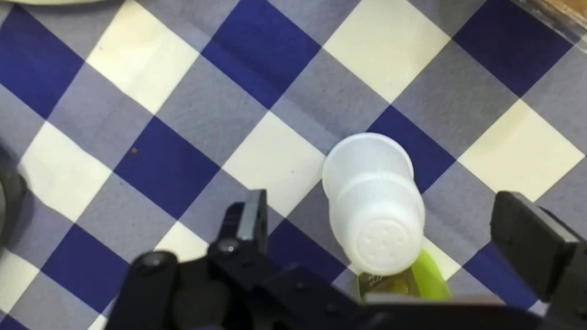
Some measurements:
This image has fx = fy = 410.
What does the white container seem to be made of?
It seems to be made of plastic.

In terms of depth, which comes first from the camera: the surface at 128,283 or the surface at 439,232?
surface at 128,283

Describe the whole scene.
A camera looks down at a blue, white and grey checked cloth, with a small white container lying near the middle and a bright green item partly hidden by it. Dark gripper parts reach in along the bottom and right, and bits of other objects show at the edges of the view.

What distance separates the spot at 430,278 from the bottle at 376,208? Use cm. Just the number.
5.9

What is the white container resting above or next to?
The white container is next to a bright green item on the checked cloth.

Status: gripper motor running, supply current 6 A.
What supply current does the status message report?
6 A

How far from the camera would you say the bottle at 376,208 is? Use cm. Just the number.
14.5

